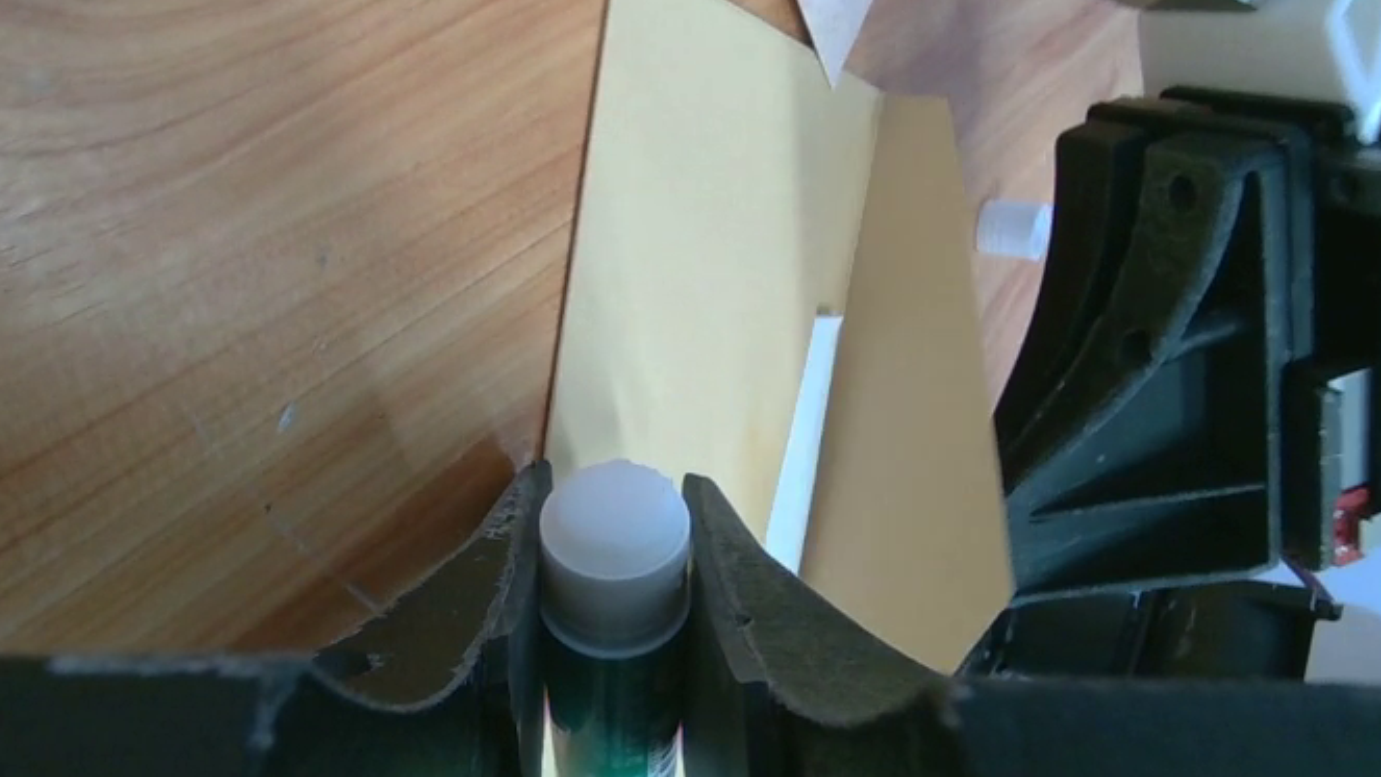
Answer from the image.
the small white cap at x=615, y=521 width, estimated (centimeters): 1.7
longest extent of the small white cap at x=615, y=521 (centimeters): 2.4
